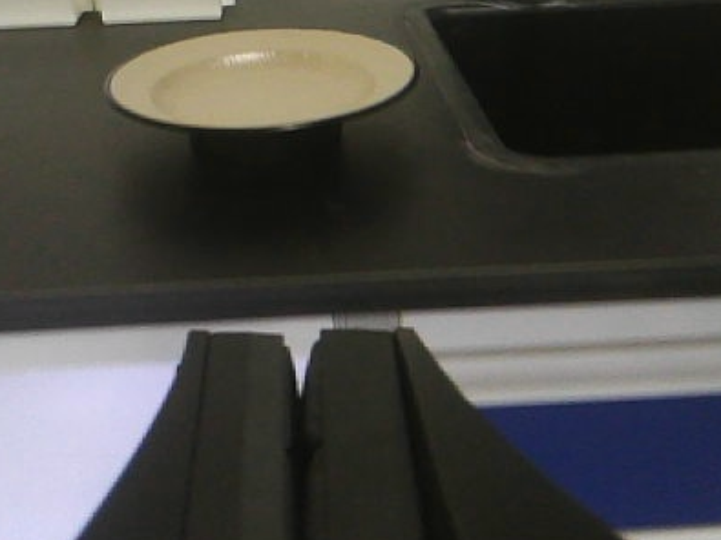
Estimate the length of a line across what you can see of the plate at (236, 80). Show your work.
Physical size ≈ 21.5 cm
Edge pixels: (106, 80), (409, 80)
Apparent size = 409 - 106 = 303 px
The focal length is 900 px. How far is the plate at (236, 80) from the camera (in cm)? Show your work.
Depth = focal length · physical size / apparent size = 900 · 21.5 / 303 = 63.9 cm
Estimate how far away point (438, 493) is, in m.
0.086
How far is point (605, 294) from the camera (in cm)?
49.4
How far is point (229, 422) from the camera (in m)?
0.101
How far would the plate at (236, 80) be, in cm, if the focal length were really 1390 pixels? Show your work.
Depth = focal length · physical size / apparent size = 1390 · 21.5 / 303 = 98.6 cm
